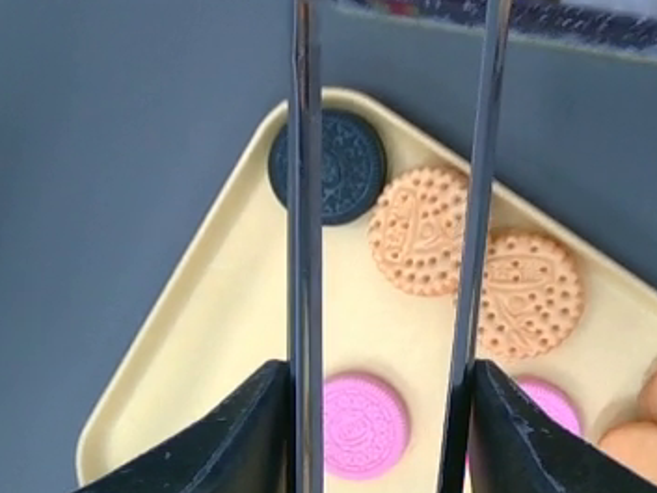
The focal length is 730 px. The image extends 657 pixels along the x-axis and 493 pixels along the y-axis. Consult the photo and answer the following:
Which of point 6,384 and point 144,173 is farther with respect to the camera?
point 6,384

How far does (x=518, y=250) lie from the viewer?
26.5 centimetres

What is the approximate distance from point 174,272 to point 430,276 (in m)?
0.12

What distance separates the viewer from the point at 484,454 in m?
0.11

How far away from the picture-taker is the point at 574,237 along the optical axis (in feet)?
0.85

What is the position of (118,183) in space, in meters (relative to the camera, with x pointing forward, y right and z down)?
(0.327, -0.091, -0.027)

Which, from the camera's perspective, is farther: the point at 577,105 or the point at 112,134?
the point at 112,134

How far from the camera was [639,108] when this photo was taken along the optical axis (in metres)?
0.26

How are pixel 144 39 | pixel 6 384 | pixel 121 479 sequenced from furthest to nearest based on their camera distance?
pixel 6 384 → pixel 144 39 → pixel 121 479

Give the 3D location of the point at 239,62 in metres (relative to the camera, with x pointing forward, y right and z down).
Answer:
(0.306, -0.036, -0.075)

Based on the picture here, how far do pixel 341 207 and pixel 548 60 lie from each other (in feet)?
0.31

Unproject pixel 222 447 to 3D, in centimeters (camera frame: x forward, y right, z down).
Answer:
(9.6, -1.4, 2.6)

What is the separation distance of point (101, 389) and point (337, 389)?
0.12 m

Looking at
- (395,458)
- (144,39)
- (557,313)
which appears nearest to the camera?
(557,313)

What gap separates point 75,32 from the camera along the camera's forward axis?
327 mm

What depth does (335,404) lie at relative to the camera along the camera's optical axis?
0.30m

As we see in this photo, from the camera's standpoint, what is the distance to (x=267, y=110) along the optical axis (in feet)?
1.00

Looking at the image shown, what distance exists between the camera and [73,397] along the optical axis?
0.34 meters

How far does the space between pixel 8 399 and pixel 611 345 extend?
27.5 cm

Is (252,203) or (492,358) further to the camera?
(252,203)

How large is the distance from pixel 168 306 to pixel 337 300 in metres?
0.07

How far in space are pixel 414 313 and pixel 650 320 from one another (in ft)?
0.30

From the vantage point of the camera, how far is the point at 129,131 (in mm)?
324
